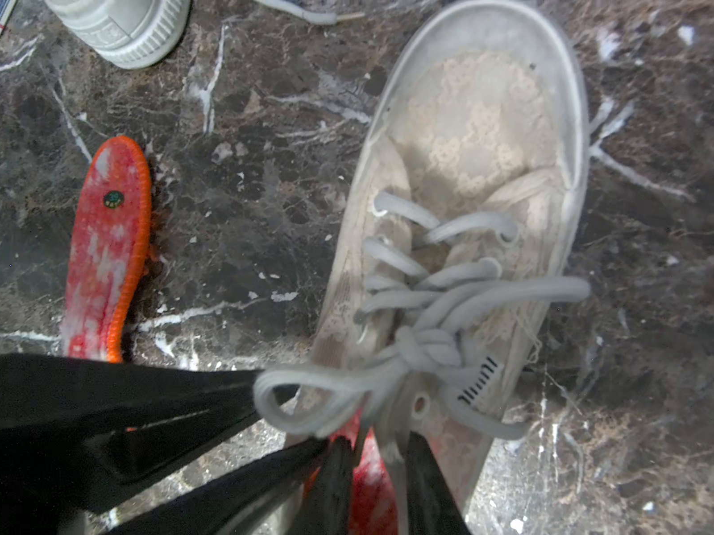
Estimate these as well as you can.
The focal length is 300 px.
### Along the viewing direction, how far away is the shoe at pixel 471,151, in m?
0.122 metres

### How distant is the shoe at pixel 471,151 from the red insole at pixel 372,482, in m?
0.122 metres

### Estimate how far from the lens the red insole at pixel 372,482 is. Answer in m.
0.101 metres

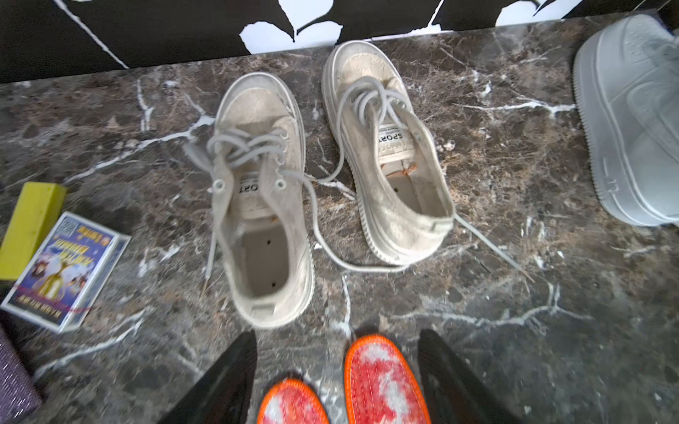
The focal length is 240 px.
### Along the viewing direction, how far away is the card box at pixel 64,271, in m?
0.221 metres

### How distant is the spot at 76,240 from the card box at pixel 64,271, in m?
0.027 metres

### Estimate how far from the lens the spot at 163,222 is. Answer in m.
0.257 metres

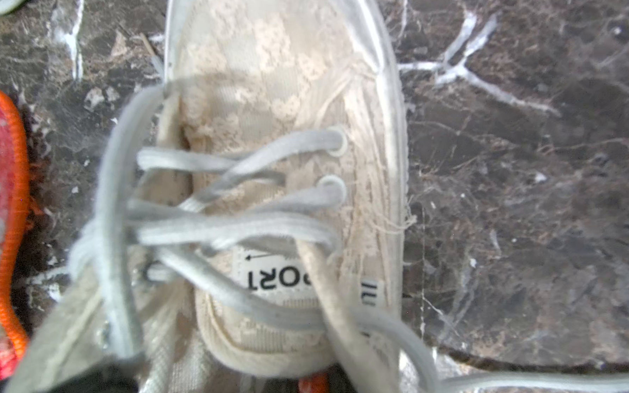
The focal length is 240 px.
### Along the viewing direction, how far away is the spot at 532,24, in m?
0.111 metres

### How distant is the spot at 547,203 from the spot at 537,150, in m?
0.022 metres

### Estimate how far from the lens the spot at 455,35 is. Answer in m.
0.116 metres

